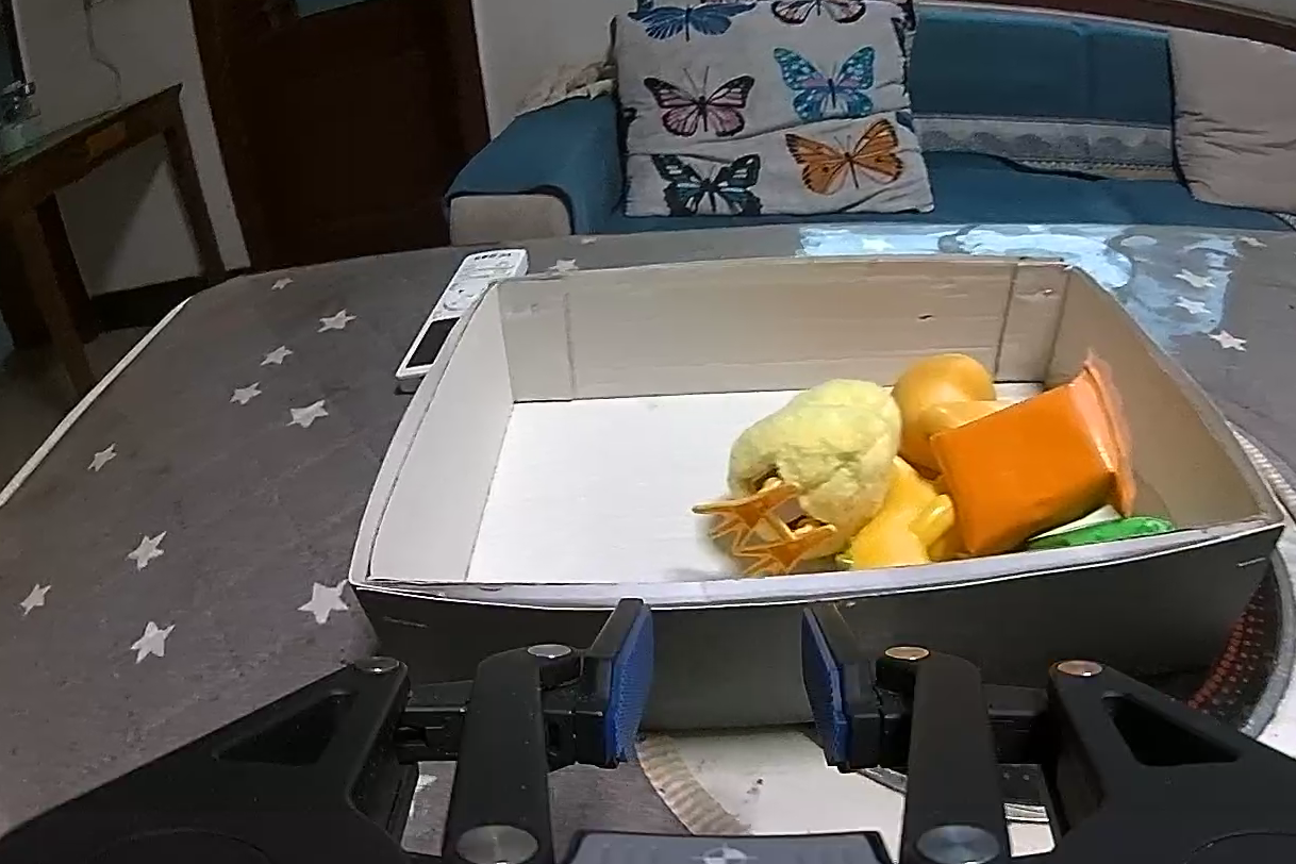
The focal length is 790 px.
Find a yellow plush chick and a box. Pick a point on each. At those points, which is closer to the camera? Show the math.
Yellow plush chick: pixel (819, 460), depth ≈ 25.0 cm
Box: pixel (548, 465), depth ≈ 33.5 cm
Comparison: 25.0 < 33.5
Closer to the camera: yellow plush chick
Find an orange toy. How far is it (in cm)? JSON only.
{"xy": [1027, 469], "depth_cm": 23.6}
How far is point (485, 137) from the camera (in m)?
1.897
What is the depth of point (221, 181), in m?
1.905
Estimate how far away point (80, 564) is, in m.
0.296
